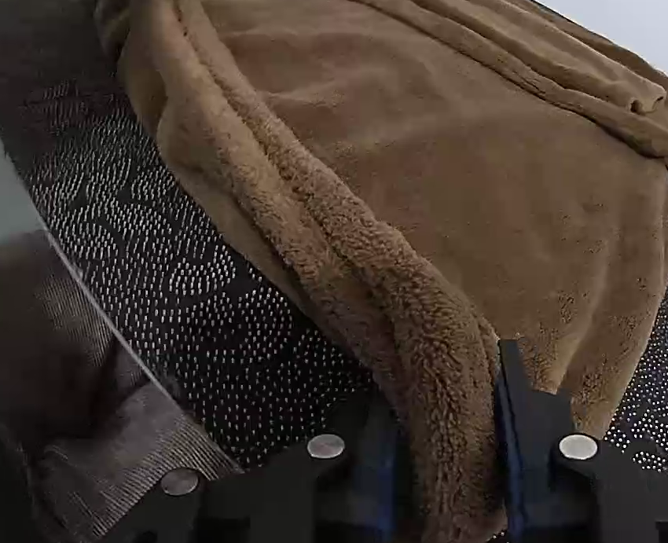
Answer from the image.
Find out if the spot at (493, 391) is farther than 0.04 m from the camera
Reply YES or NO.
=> YES
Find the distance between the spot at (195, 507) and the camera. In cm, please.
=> Approximately 7.1 cm.
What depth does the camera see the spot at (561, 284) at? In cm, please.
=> Estimated at 17.3 cm.
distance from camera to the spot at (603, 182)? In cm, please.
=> 22.6 cm or so.
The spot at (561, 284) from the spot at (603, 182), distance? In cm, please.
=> Approximately 9.4 cm.
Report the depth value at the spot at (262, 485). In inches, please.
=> That's 3.0 in.
